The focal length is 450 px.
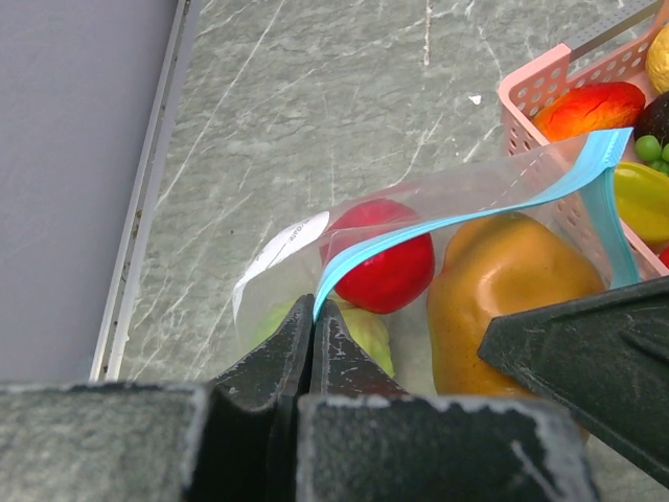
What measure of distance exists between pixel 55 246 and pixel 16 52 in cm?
17.2

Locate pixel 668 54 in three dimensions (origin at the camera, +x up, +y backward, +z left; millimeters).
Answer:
(148, -335, -252)

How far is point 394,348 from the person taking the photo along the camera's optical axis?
361mm

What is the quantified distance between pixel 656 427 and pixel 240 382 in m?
0.087

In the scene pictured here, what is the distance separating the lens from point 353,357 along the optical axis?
93mm

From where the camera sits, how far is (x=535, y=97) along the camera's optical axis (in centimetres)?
35.2

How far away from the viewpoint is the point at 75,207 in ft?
1.466

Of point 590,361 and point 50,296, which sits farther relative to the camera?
point 50,296

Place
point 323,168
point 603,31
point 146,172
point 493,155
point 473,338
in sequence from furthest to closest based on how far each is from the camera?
point 146,172
point 323,168
point 493,155
point 603,31
point 473,338

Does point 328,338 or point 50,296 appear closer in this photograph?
point 328,338

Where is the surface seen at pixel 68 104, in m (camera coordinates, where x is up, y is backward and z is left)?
(0.145, -0.444, 0.262)

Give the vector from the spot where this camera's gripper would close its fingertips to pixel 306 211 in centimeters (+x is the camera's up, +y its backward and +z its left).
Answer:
(5.5, -27.6, 2.1)

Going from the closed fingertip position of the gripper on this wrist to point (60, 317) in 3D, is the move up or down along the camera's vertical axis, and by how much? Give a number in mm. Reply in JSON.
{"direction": "down", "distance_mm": 44}

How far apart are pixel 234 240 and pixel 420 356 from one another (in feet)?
0.666

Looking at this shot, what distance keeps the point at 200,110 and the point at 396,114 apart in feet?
0.722

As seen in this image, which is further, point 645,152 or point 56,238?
point 56,238

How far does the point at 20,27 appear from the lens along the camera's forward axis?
0.397m

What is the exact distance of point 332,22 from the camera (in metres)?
0.505

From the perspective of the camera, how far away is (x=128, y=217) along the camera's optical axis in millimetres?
497

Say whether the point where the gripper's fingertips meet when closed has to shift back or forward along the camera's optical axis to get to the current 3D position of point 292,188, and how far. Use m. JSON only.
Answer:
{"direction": "forward", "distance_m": 0.288}

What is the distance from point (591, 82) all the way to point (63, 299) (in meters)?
0.509

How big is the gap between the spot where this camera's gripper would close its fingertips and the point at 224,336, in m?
0.272

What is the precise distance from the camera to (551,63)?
0.326 metres

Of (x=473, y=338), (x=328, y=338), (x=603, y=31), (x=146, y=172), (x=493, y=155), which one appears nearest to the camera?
(x=328, y=338)

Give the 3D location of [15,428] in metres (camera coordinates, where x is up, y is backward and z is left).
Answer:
(-0.013, -0.032, 0.023)

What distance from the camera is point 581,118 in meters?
0.331

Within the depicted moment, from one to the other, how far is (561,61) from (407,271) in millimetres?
204
